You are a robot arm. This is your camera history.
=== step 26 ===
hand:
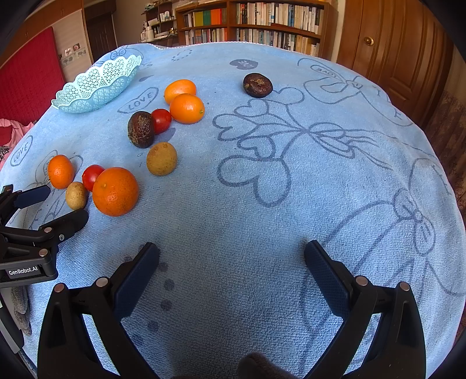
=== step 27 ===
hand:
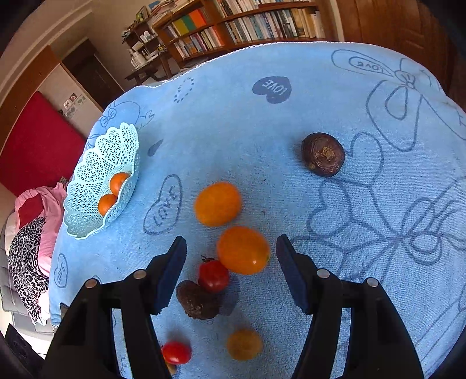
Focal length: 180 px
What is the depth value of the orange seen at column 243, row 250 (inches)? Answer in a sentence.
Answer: Seen from the camera, the orange seen at column 243, row 250 lies at a depth of 4.9 inches.
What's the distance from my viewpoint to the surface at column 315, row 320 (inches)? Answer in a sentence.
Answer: From the lens, the surface at column 315, row 320 is about 1.9 inches away.
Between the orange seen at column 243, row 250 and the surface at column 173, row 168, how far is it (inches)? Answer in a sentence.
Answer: The orange seen at column 243, row 250 lies at a distance from the surface at column 173, row 168 of about 6.3 inches.
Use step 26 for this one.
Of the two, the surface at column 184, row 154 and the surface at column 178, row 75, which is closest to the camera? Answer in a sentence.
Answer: Comparing the surface at column 184, row 154 and the surface at column 178, row 75, the smaller distance from the camera belongs to the surface at column 184, row 154.
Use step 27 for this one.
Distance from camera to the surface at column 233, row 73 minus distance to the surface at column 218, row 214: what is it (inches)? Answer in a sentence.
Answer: How much farther the surface at column 233, row 73 is than the surface at column 218, row 214 from the camera: 5.6 inches.
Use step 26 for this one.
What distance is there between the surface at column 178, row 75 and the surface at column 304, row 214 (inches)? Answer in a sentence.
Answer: The distance separating the surface at column 178, row 75 and the surface at column 304, row 214 is roughly 13.2 inches.
